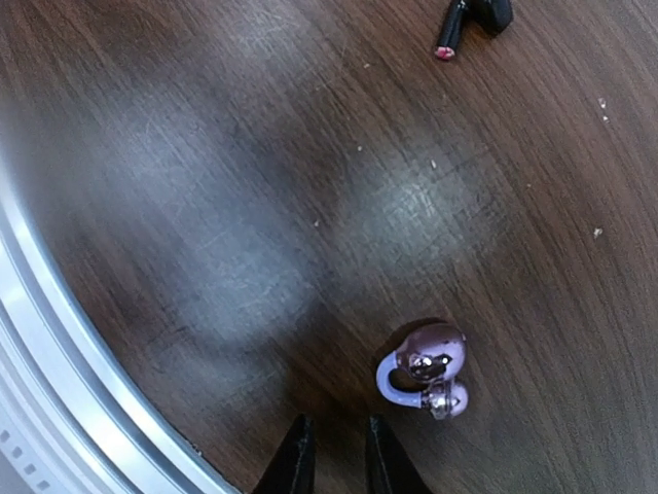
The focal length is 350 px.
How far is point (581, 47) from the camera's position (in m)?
0.088

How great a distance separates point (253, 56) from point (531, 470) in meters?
0.182

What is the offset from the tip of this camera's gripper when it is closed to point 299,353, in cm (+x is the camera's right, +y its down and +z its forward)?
(-1.2, -2.2, 0.8)

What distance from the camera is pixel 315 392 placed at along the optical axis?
3.99 inches

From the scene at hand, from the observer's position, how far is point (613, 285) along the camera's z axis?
0.315ft

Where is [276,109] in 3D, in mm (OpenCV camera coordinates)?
(-16, -38, 93)

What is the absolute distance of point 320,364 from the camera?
0.100 metres

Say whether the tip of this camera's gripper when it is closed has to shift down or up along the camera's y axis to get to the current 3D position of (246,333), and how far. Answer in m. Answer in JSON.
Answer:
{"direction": "up", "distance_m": 0.028}

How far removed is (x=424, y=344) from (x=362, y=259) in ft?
0.097

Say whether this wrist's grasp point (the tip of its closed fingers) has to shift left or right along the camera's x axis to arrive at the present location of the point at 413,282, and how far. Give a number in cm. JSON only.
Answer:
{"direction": "right", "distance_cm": 2.1}

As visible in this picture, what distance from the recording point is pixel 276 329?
100 mm

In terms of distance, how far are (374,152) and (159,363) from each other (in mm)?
96

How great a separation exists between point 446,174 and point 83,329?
0.133 m

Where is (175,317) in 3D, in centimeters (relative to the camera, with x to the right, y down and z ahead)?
(-5.0, 2.3, 10.0)

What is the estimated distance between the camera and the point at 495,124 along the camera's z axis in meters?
0.092

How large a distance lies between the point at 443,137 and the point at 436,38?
0.105 ft

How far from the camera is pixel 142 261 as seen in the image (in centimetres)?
9.8

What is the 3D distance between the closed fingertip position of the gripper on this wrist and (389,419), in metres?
0.019

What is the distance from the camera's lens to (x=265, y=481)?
0.197 feet

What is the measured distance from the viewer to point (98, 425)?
10.6cm

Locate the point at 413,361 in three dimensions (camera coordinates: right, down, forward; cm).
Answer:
(2.3, 3.3, 9.3)

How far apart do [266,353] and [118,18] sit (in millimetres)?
128
